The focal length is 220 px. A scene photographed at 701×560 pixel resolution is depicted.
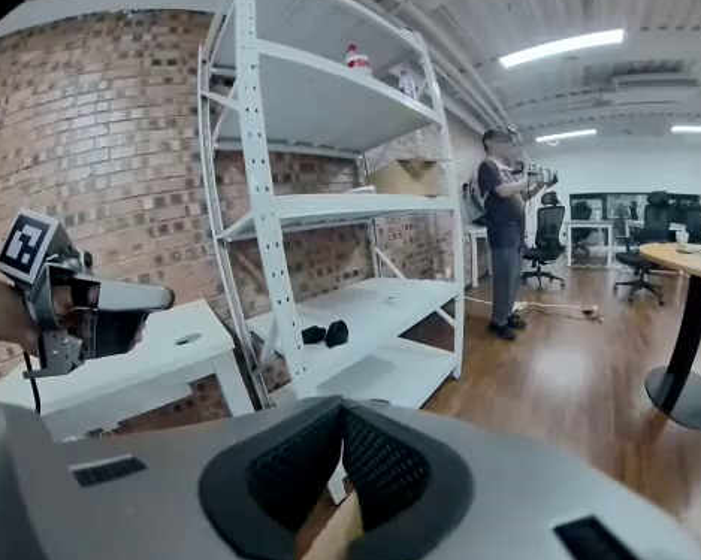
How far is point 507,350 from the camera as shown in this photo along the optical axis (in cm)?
140.5

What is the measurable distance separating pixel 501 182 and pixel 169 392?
198.1cm

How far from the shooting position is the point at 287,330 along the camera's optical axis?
483mm

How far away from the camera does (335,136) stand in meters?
1.041

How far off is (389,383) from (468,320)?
127.7 cm

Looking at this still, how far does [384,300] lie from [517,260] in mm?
1261

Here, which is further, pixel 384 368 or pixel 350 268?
pixel 350 268

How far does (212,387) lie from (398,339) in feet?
3.746

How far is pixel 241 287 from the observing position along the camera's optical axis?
99.4 centimetres

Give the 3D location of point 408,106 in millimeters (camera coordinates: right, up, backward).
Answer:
(234, 680, -752)

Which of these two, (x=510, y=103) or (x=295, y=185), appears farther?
(x=510, y=103)

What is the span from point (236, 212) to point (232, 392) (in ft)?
2.657

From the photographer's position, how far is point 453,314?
6.875 ft

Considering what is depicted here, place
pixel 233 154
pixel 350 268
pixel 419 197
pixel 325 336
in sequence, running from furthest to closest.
pixel 350 268 > pixel 233 154 > pixel 419 197 > pixel 325 336

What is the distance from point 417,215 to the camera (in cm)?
191.8

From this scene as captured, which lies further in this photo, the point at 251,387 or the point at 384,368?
the point at 384,368

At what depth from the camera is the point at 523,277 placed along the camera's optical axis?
2783 mm

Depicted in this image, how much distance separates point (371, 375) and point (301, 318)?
53.1cm

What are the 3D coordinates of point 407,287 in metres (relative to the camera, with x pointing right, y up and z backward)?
(0.296, -0.038, -1.158)

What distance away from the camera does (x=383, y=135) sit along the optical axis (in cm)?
106.2

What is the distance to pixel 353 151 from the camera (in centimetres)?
132.4

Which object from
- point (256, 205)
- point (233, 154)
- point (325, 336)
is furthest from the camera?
point (233, 154)

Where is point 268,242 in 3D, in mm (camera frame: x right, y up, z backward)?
(-168, 77, -442)
